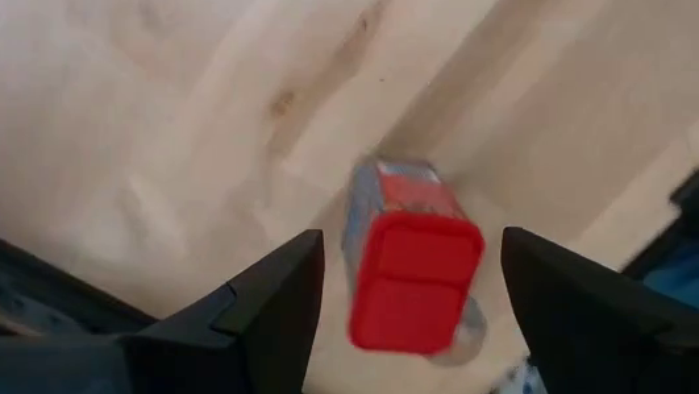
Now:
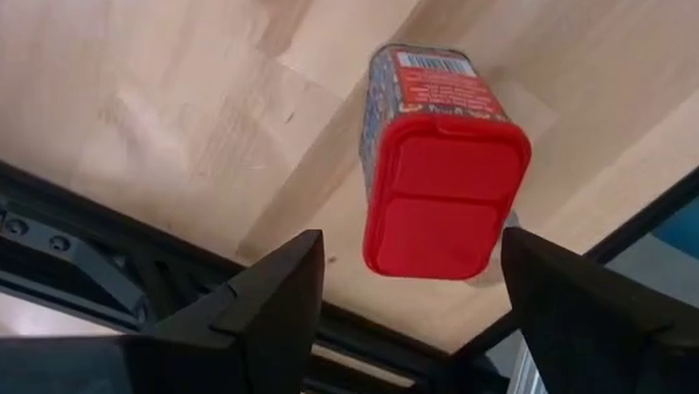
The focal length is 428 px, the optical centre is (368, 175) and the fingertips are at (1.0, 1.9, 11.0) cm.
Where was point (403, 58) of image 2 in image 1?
[384, 167]
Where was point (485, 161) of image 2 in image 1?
[448, 249]
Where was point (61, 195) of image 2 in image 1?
[60, 277]
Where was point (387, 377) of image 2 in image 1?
out of view
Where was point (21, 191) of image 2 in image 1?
[24, 272]
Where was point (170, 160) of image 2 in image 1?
[168, 244]
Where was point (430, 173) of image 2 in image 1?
[406, 258]
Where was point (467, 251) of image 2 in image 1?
[437, 326]
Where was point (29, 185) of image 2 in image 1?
[32, 266]
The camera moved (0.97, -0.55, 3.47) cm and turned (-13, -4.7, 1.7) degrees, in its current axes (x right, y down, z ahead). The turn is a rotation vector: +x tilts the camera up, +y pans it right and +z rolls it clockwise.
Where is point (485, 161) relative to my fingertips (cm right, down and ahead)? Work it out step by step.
Match in image 1: (448, 249)
Lens distortion: small
Corrected for the turn = (448, 249) rotated by (13, 4.7, -1.7) degrees = (485, 149)
Parallax in y = 149 - 161 = -12 px
Pixels from centre = 149 - 175 = -26 px
Depth = (focal length · move down - pixels from centre · move ahead) / parallax = (428 · (-0.55) - (-26) · 3.47) / (-12) = (-235.4 - (-90.22)) / (-12) = -145.18 / (-12) = 12.1 cm
Right of the camera = (x - centre x) · depth / focal length = (485 - 368) · 12.1 / 428 = 3.3 cm
Down from the camera = (y - centre y) · depth / focal length = (161 - 175) · 12.1 / 428 = -0.4 cm
From the fingertips = (right, down, depth) - fingertips = (3.3, -0.4, 12.1) - (1.0, 1.9, 11.0) = (2.3, -2.3, 1.1) cm
If I closed now, would that point be between the fingertips? no
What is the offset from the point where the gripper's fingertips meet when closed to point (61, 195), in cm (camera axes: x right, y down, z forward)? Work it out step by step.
Match in image 1: (60, 277)
Lens distortion: small
Corrected for the turn = (60, 277) rotated by (13, 4.7, -1.7) degrees = (120, 183)
Parallax in x = 120 - 61 = 59 px
Pixels from centre = 120 - 368 = -248 px
Depth = (focal length · move right - pixels from centre · move ahead) / parallax = (428 · 0.97 - (-248) · 3.47) / 59 = (415.16 - (-860.56)) / 59 = 1275.72 / 59 = 21.6 cm
Right of the camera ≈ -15.7 cm
Down from the camera ≈ 1.0 cm
From the fingertips = (right, down, depth) - fingertips = (-15.7, 1.0, 21.6) - (1.0, 1.9, 11.0) = (-16.7, -0.9, 10.6) cm
If I closed now, would that point be between the fingertips? no
